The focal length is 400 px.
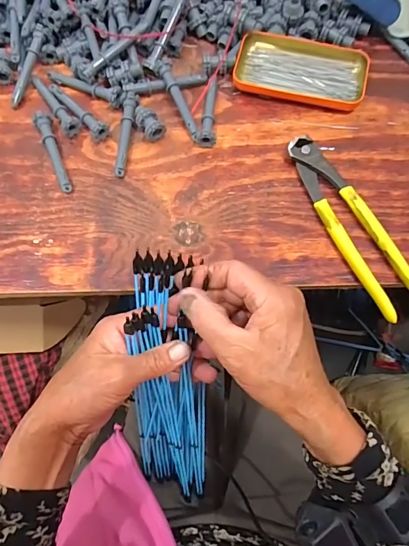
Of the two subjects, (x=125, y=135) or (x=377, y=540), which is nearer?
(x=377, y=540)

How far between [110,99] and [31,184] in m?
0.130

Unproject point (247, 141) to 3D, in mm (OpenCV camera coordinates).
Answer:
(48, -146, 450)

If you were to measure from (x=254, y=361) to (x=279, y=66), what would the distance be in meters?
0.372

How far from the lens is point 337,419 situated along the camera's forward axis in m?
0.275

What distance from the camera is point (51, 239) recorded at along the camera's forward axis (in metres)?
0.412

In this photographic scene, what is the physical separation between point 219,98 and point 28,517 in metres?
0.444

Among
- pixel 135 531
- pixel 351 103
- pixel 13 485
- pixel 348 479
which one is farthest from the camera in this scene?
pixel 351 103

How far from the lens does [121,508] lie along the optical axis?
0.456m

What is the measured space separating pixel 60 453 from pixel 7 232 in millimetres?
226

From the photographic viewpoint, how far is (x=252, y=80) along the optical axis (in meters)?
0.473

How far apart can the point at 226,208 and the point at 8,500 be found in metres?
0.313

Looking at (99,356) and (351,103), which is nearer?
(99,356)

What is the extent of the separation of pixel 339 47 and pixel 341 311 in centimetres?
76.8

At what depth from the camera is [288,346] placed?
269 millimetres

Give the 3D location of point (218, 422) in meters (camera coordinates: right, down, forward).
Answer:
(0.020, 0.217, 0.590)

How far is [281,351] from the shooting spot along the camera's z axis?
26.9 centimetres

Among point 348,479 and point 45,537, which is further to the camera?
point 45,537

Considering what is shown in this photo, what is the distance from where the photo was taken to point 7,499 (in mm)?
298

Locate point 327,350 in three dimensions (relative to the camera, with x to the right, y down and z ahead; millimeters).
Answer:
(345, 217, 1132)

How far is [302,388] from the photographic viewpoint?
0.269 m

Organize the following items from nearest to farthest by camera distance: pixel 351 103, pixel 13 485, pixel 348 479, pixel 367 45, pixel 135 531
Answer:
pixel 348 479 < pixel 13 485 < pixel 135 531 < pixel 351 103 < pixel 367 45

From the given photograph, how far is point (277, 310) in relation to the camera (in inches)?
10.73
